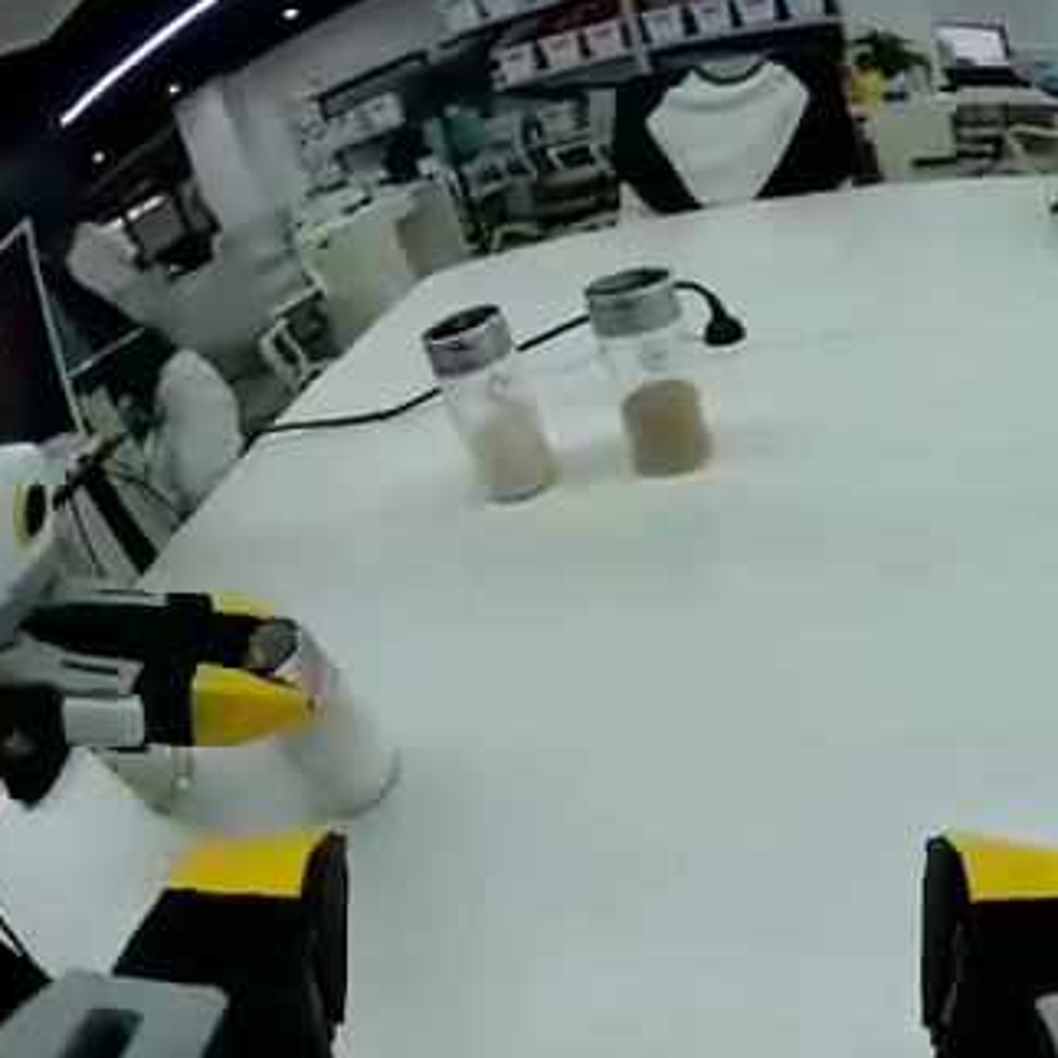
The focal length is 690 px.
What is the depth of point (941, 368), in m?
0.462
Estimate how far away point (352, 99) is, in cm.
434.0
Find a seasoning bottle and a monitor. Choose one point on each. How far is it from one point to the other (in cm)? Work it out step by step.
Seasoning bottle: at (470, 348), depth ≈ 39.6 cm
Monitor: at (964, 44), depth ≈ 222.4 cm
Difference in the image plane ≈ 260.7 cm
Depth difference = 222.4 − 39.6 = 182.8 cm
Straight-line distance = √(difference in the image plane² + depth difference²) = √(260.7² + 182.8²) = 318.4 cm
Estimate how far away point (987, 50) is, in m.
2.210
